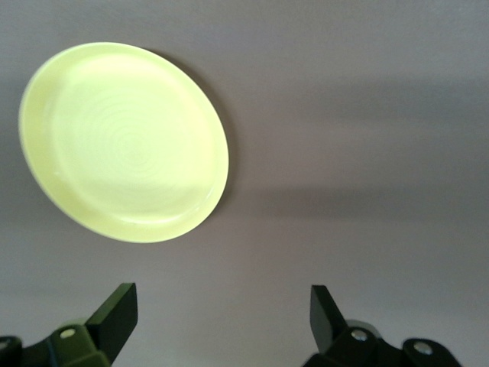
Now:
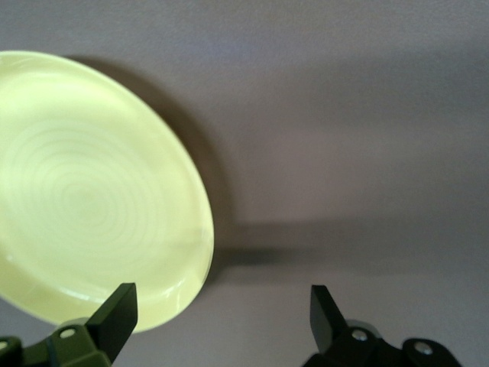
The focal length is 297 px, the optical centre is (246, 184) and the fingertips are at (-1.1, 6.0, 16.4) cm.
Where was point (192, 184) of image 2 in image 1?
[217, 144]
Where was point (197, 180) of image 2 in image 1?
[222, 142]
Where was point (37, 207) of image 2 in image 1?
[96, 147]
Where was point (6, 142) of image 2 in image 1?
[84, 99]
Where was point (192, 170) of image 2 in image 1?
[220, 134]
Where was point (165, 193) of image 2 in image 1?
[196, 147]
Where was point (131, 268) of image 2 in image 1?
[158, 198]
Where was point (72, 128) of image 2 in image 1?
[135, 95]
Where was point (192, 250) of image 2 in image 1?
[206, 190]
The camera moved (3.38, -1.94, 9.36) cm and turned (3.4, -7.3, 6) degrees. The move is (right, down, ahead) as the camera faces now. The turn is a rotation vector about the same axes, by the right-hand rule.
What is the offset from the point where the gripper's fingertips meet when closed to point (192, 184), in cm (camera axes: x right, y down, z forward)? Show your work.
Match in image 1: (217, 144)
Lens distortion: small
With the camera's turn undone = (217, 144) rotated by (-3.4, 7.3, -6) degrees = (252, 163)
Shift in x = 252 - 192 = 60 px
Pixels from centre = 252 - 246 = 6 px
Depth = (focal length * move right - pixels from centre * move ahead) / shift = (297 * 3.38 - 6 * 9.36) / 60 = (1003.86 - 56.16) / 60 = 947.7 / 60 = 15.8 cm
Right of the camera = (x - centre x) * depth / focal length = (192 - 246) * 15.8 / 297 = -2.9 cm
Down from the camera = (y - centre y) * depth / focal length = (184 - 184) * 15.8 / 297 = 0.0 cm
Offset = (right, down, depth) - fingertips = (-2.9, 0.0, 15.8) - (-1.1, 6.0, 16.4) = (-1.8, -6.0, -0.6) cm
Would closing now pinch that exact spot? no
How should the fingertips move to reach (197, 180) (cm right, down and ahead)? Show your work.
Match in image 1: (222, 142)
Lens distortion: small
With the camera's turn undone = (222, 142) rotated by (-3.4, 7.3, -6) degrees = (257, 161)
Shift in x = 257 - 197 = 60 px
Pixels from centre = 257 - 246 = 11 px
Depth = (focal length * move right - pixels from centre * move ahead) / shift = (297 * 3.38 - 11 * 9.36) / 60 = (1003.86 - 102.96) / 60 = 900.9 / 60 = 15.0 cm
Right of the camera = (x - centre x) * depth / focal length = (197 - 246) * 15.0 / 297 = -2.5 cm
Down from the camera = (y - centre y) * depth / focal length = (180 - 184) * 15.0 / 297 = -0.2 cm
Offset = (right, down, depth) - fingertips = (-2.5, -0.2, 15.0) - (-1.1, 6.0, 16.4) = (-1.4, -6.2, -1.4) cm
Would closing now pinch that exact spot? no
